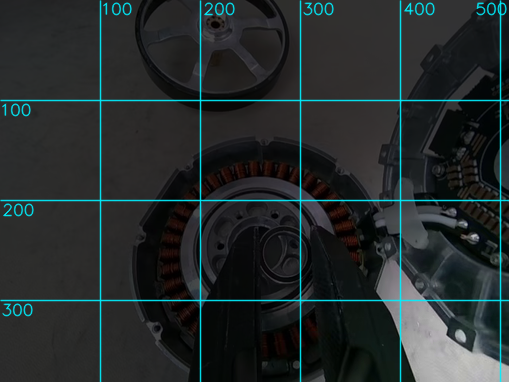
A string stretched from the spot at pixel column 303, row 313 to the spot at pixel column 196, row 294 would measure 0.037 m.
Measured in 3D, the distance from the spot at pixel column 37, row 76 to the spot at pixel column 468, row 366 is 0.256 m.
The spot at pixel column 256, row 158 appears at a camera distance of 0.133 m.
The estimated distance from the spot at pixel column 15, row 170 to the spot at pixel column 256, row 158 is 0.124 m.
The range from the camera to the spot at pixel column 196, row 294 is 0.110 m.
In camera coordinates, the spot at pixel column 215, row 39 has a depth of 0.171 m.
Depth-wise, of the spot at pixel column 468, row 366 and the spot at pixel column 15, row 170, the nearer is the spot at pixel column 468, row 366.
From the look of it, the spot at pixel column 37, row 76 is 0.183 m from the camera.
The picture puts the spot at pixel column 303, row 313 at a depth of 0.105 m.
